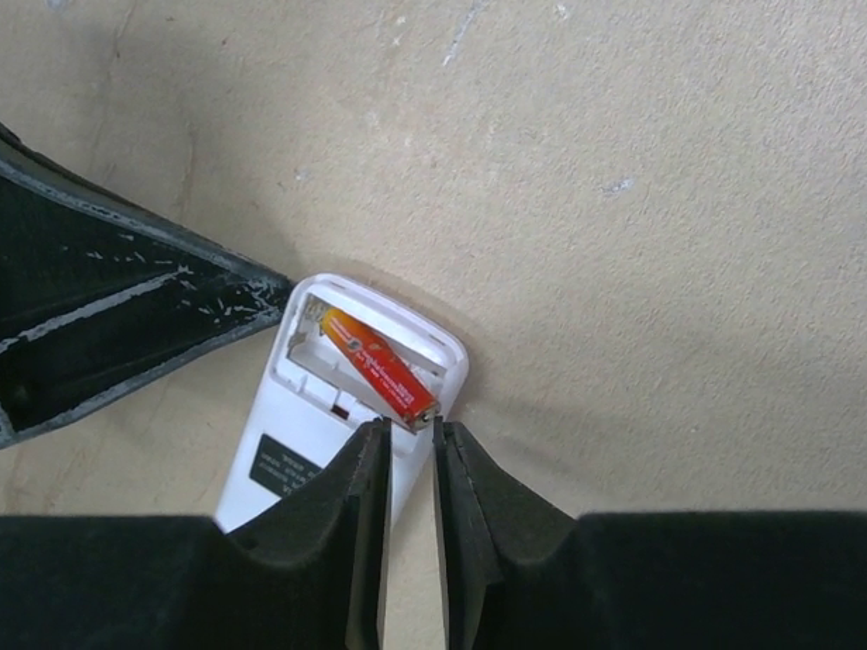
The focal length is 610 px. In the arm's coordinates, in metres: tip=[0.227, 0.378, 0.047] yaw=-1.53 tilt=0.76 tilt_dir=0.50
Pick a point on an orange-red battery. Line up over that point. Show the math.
Orange-red battery: pixel (358, 341)
Going straight down, the gripper lands at: (425, 419)
Offset right in the picture ≈ -0.022 m
Offset up in the picture ≈ 0.018 m
Picture right, in the arm's axes = (cos(yaw), sin(yaw)) = (cos(-1.53), sin(-1.53)) = (0.041, -0.999)
Picture up, in the arm's axes = (-sin(yaw), cos(yaw)) = (0.999, 0.041)
Move = offset right × picture right + offset up × picture up = -0.022 × (0.041, -0.999) + 0.018 × (0.999, 0.041) = (0.017, 0.023) m
Target = tip + move = (0.227, 0.378) + (0.017, 0.023) = (0.244, 0.401) m
Distance to move = √(0.017² + 0.023²) = 0.029 m
Lined up before moving (within 0.02 m)? 0.029 ≥ 0.02, so no
